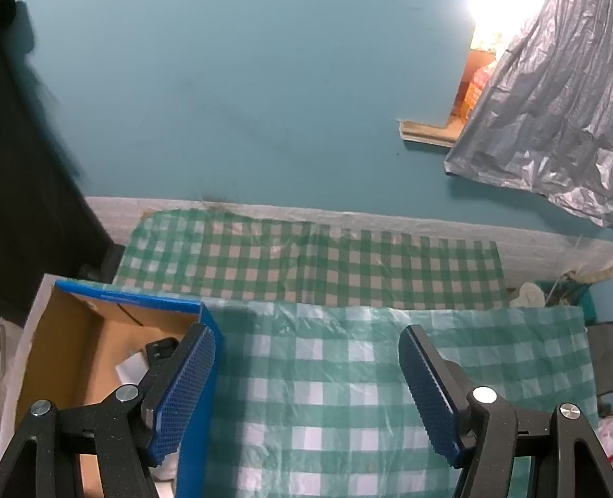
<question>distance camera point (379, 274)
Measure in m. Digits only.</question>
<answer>0.857</answer>
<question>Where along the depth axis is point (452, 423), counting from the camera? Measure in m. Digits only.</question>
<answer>0.068</answer>
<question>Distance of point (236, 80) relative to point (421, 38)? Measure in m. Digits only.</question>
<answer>0.378</answer>
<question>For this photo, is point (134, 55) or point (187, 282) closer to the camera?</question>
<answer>point (134, 55)</answer>
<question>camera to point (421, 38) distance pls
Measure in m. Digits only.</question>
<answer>0.471</answer>
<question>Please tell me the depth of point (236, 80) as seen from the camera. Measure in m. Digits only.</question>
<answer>0.592</answer>
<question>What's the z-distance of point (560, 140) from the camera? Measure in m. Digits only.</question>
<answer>0.534</answer>
